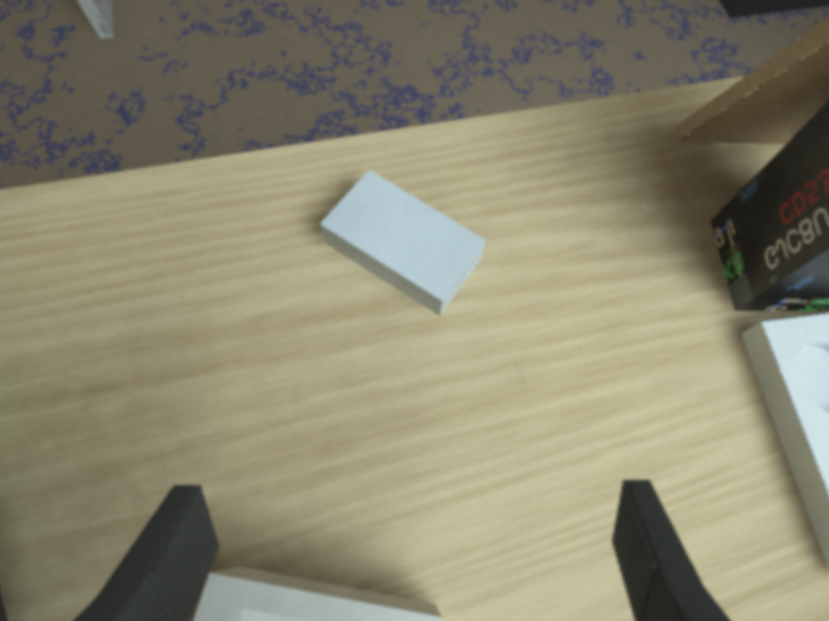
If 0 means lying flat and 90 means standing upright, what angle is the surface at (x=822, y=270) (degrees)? 90
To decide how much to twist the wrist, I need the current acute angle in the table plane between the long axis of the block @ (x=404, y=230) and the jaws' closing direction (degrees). 33
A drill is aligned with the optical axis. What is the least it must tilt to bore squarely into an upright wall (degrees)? 68
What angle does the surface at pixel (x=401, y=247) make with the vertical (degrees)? 90
